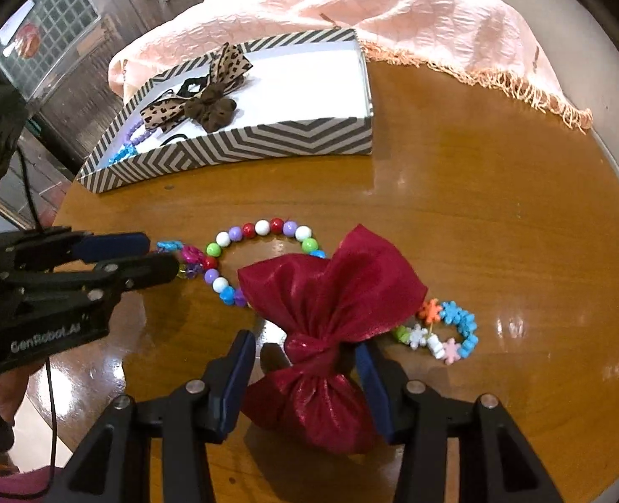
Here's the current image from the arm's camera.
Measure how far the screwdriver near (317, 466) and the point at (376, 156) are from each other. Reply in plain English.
I can't see the screwdriver here.
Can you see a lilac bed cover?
No.
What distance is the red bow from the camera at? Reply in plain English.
I'd estimate 10.8 cm.
